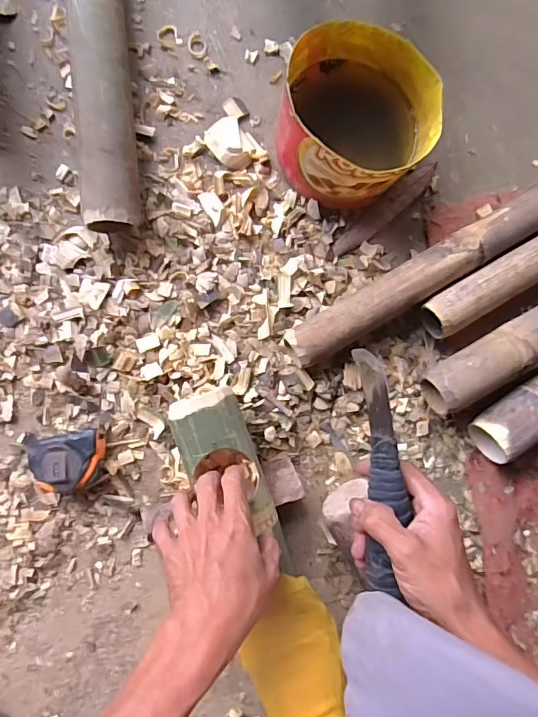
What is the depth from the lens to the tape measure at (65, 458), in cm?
49.1
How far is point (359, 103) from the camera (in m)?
0.462
